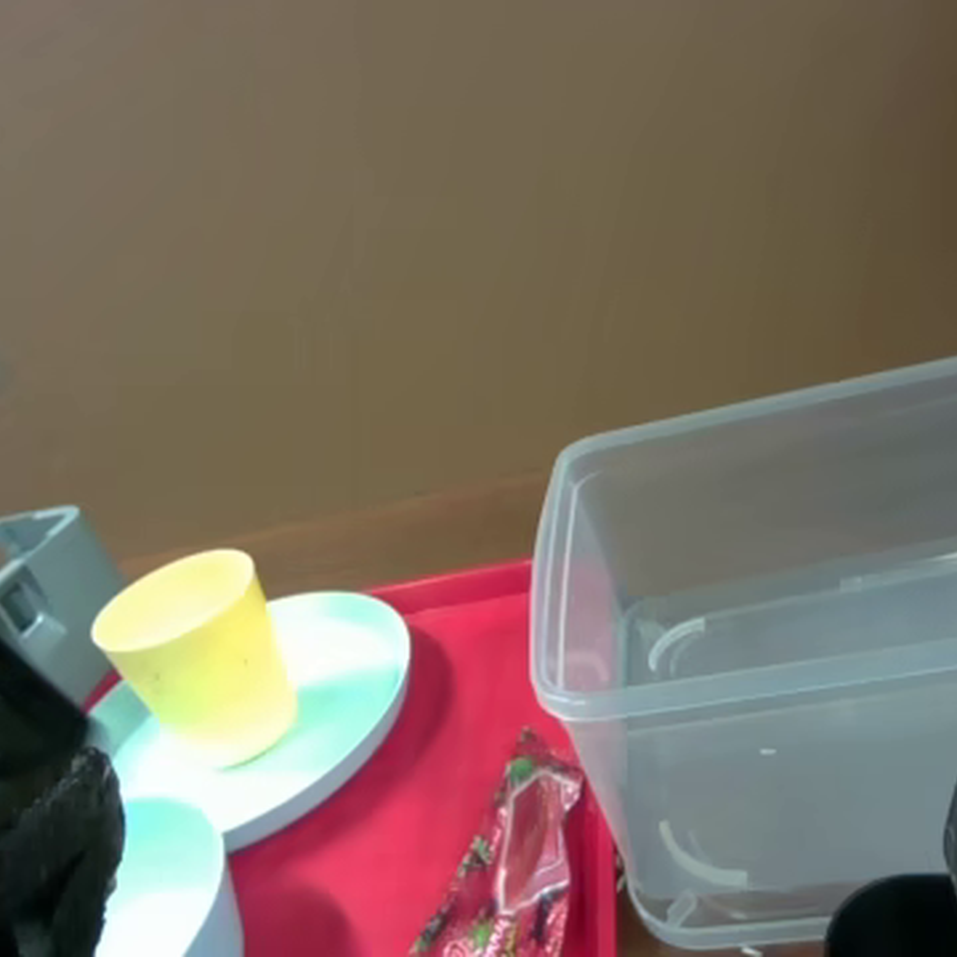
**Question:** Hit the cup from its right side, as seen in the image: would it move toward the picture's middle?
Options: no | yes
**Answer:** no

**Question:** Does the cup fall inside the right half of the frame?
Options: yes | no
**Answer:** no

